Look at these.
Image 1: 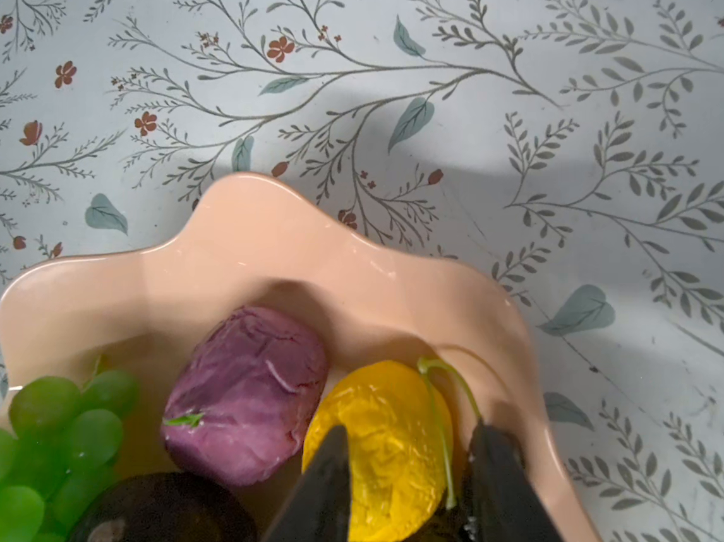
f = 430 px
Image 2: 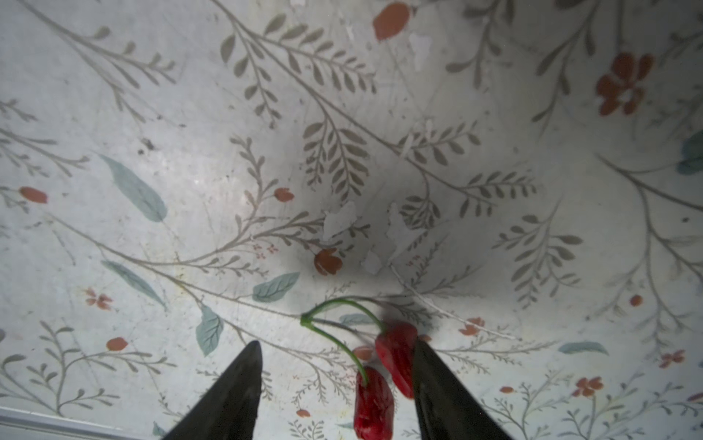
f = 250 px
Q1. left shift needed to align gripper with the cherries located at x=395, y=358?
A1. No

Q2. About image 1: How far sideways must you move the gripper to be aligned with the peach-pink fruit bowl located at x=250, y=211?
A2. The TCP must translate sideways to align with the peach-pink fruit bowl located at x=250, y=211, by 6.0 cm to the left.

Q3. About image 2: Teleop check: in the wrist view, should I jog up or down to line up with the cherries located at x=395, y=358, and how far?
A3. To bring the jaws onto the cherries located at x=395, y=358 vertically in the wrist view, the gripper should travel 1.2 cm down.

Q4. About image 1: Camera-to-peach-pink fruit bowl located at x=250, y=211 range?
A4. The z-distance from the camera to the peach-pink fruit bowl located at x=250, y=211 is 16.0 cm.

